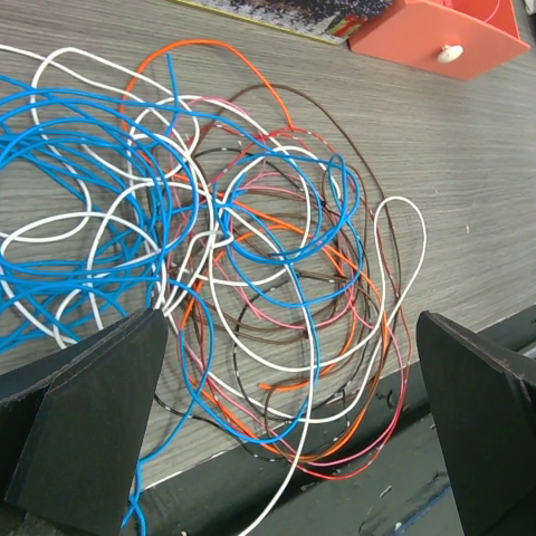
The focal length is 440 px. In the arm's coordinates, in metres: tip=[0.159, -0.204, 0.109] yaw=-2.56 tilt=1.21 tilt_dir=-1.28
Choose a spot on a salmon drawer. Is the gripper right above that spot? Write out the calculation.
Salmon drawer: at (459, 39)
Spot straight below the gripper: (188, 338)
Offset right in the image ≈ 0.208 m
Offset up in the image ≈ 0.256 m
Image right, in the arm's axes = (cos(yaw), sin(yaw)) = (cos(-2.56), sin(-2.56)) = (-0.836, -0.549)
Image up, in the arm's axes = (-sin(yaw), cos(yaw)) = (0.549, -0.836)
Move = offset right * image right + offset up * image up = 0.208 * (-0.836, -0.549) + 0.256 * (0.549, -0.836) = (-0.033, -0.328) m
New position = tip + move = (0.159, -0.204) + (-0.033, -0.328) = (0.126, -0.532) m
Length of the move = sqrt((-0.033)^2 + (-0.328)^2) = 0.330 m
Lined up (within 0.02 m)? 0.330 >= 0.02, so no
